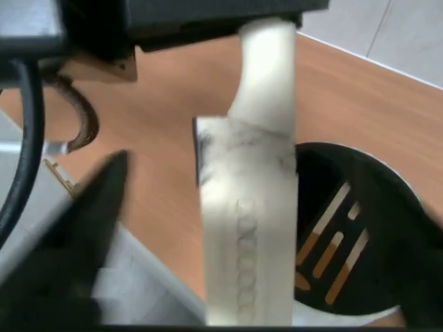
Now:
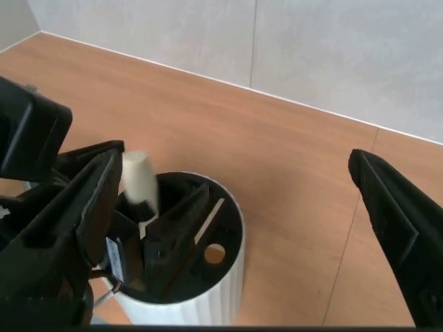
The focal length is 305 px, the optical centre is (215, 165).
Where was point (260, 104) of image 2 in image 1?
[378, 77]
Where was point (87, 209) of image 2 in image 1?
on the gripper
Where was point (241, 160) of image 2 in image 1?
[351, 139]
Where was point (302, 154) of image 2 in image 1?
[429, 144]
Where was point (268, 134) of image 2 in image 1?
[386, 113]
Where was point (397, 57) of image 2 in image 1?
out of view
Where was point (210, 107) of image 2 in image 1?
[316, 73]
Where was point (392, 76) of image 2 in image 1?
out of view
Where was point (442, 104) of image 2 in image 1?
out of view
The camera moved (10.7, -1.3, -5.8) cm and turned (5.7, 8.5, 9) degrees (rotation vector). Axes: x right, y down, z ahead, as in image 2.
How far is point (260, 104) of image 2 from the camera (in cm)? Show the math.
Same point in image 1: (378, 77)
Lens distortion: small
Corrected for the turn = (378, 77) rotated by (-5.7, -8.5, -9) degrees = (309, 94)
Parallax in x = 309 - 260 = 49 px
Pixels from centre = 309 - 215 = 94 px
Depth = (focal length * move right - pixels from centre * move ahead) / parallax = (305 * 10.7 - 94 * (-5.8)) / 49 = (3263.5 - (-545.2)) / 49 = 3808.7 / 49 = 77.7 cm
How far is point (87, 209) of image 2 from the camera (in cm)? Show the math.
Same point in image 1: it moves with the camera, so can't triangulate
Estimated depth ≈ 9.2 cm
